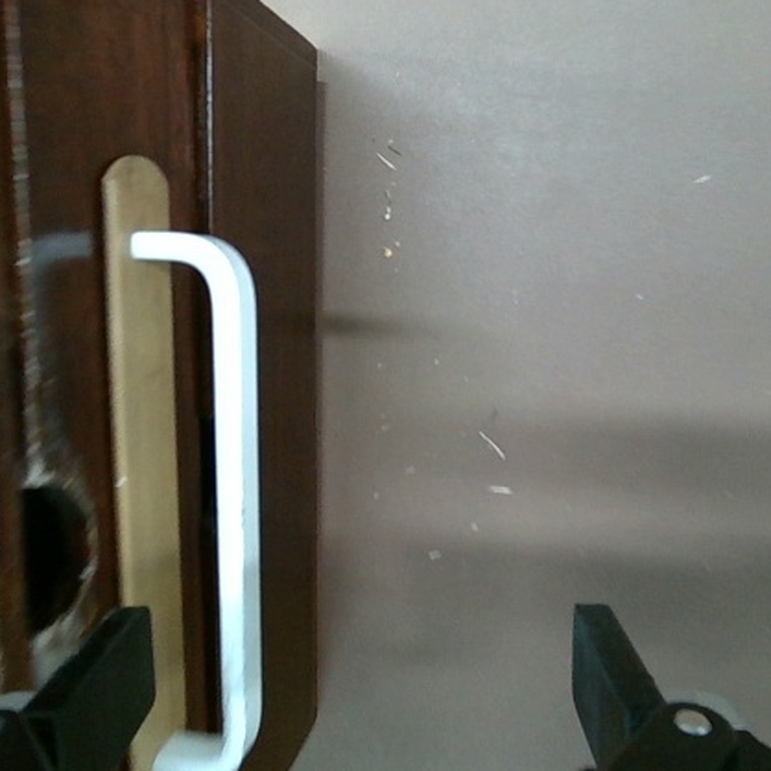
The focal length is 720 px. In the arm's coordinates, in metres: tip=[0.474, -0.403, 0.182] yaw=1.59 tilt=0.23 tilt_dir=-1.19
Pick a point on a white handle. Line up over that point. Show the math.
White handle: at (192, 759)
Where the gripper would land: (471, 425)
Gap right in the picture ≈ -0.064 m
Gap up in the picture ≈ -0.066 m
Picture right, in the arm's axes = (cos(yaw), sin(yaw)) = (cos(1.59), sin(1.59)) = (-0.019, 1.000)
Picture up, in the arm's axes = (-sin(yaw), cos(yaw)) = (-1.000, -0.019)
Move = gap right × picture right + gap up × picture up = -0.064 × (-0.019, 1.000) + (-0.066) × (-1.000, -0.019) = (0.067, -0.063) m
Goal = tip + move = (0.474, -0.403) + (0.067, -0.063) = (0.541, -0.466) m
Distance to move = √(0.067² + (-0.063)²) = 0.092 m
Already lined up (within 0.02 m)? 0.092 ≥ 0.02, so no
